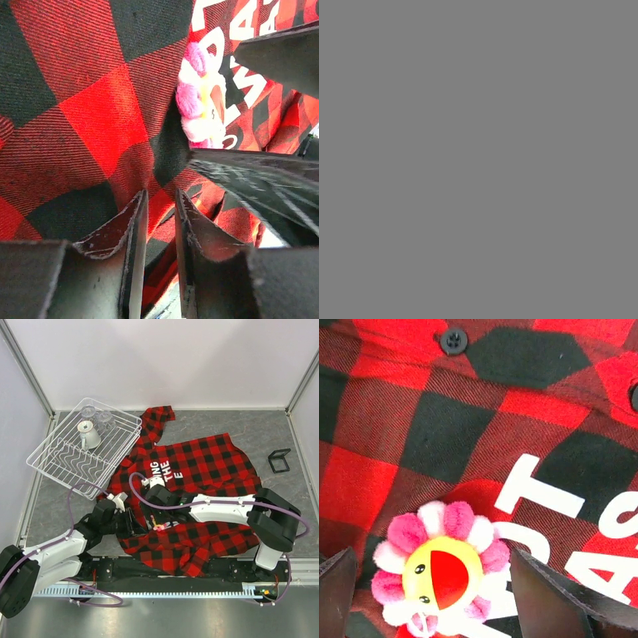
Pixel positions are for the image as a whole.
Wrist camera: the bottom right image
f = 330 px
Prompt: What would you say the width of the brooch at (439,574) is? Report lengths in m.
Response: 0.066 m

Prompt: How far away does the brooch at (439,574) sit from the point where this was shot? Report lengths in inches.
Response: 6.3 in

